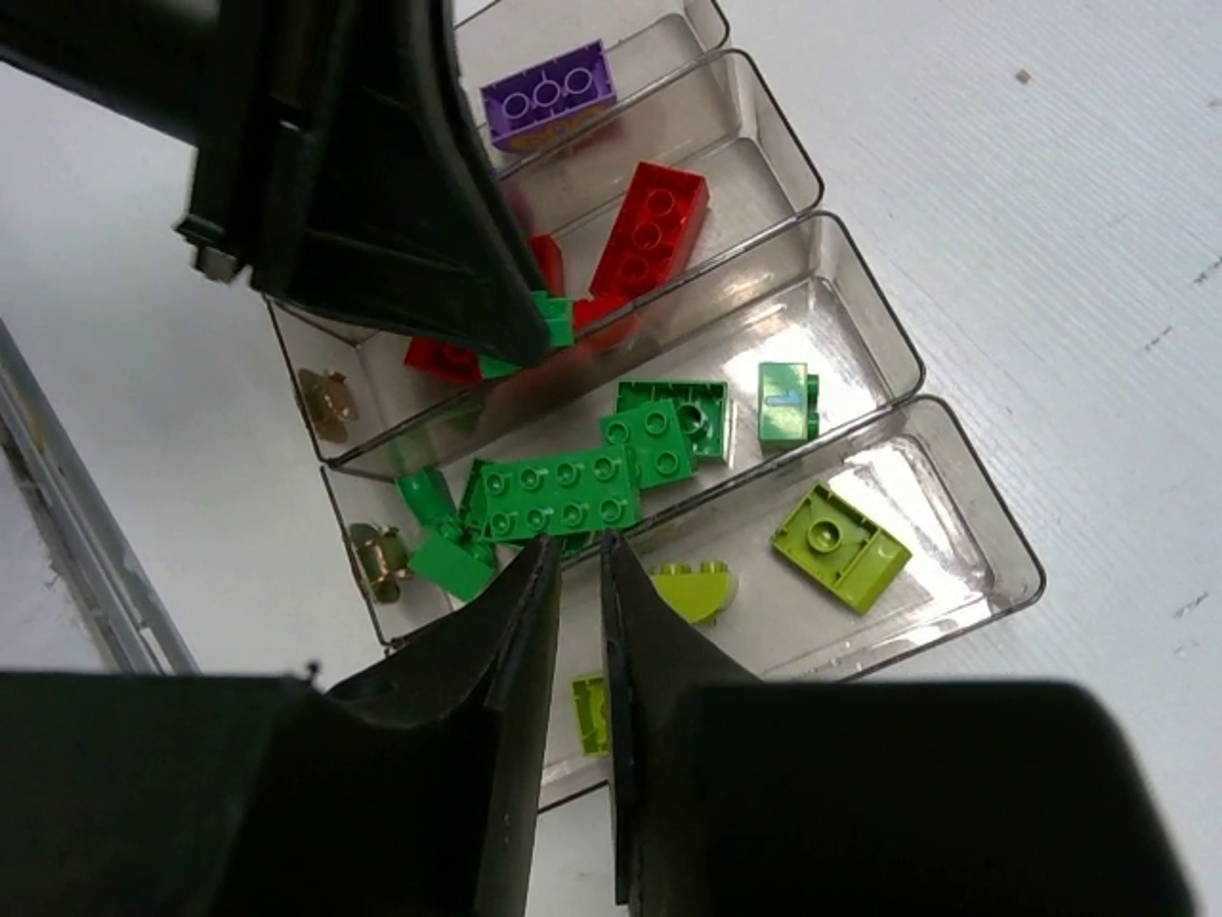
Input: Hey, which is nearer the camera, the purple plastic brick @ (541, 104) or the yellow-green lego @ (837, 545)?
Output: Closer: the yellow-green lego
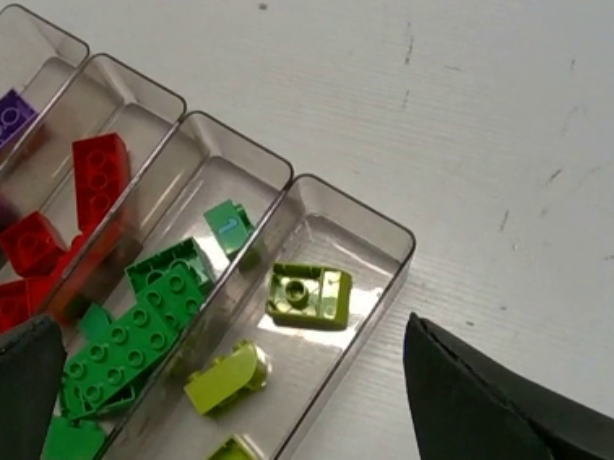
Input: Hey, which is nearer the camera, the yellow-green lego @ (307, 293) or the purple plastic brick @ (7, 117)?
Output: Closer: the yellow-green lego
